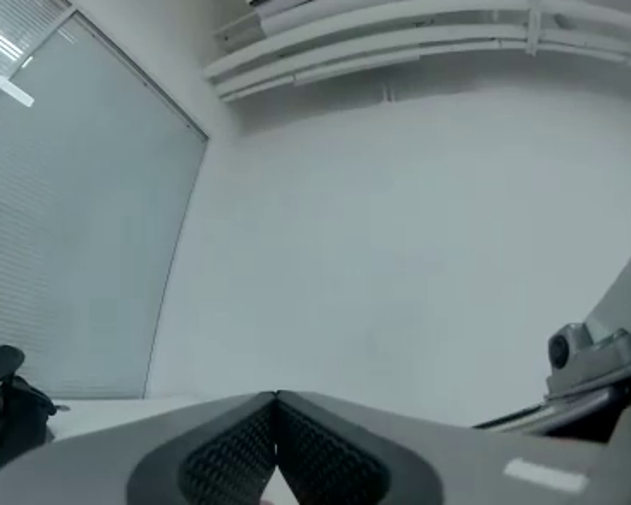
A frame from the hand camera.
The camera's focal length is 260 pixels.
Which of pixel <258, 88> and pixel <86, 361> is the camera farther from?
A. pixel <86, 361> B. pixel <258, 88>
B.
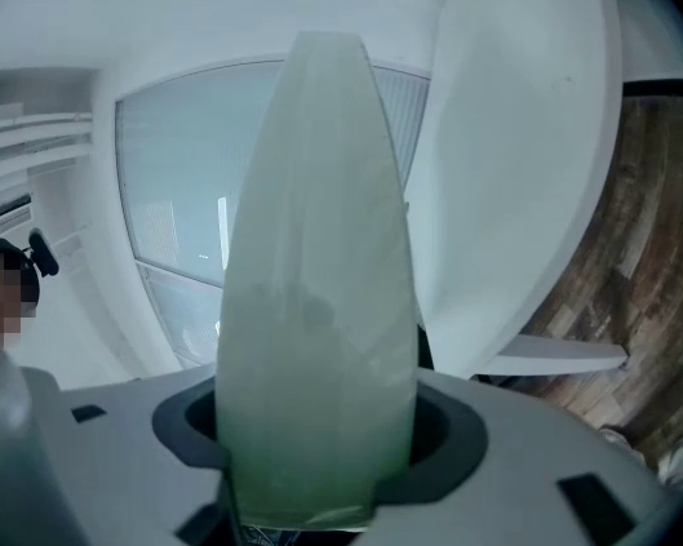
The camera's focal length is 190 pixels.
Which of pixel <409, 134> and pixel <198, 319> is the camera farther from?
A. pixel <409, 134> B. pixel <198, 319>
B.
